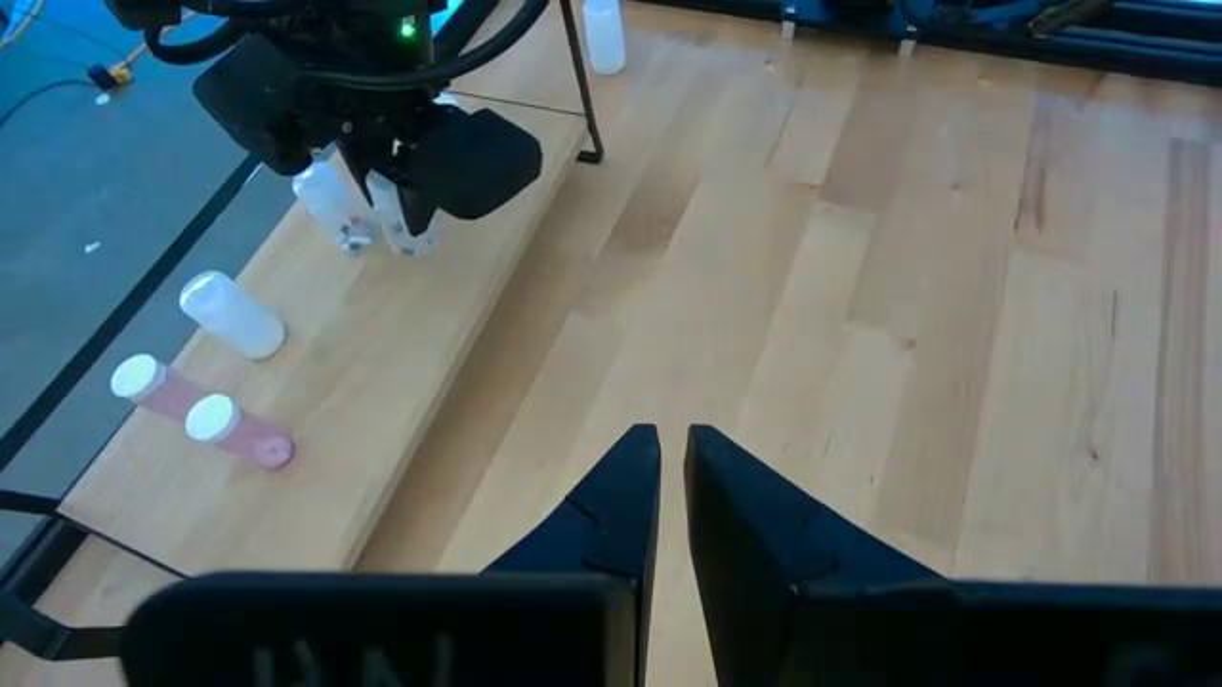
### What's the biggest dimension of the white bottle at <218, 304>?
66 millimetres.

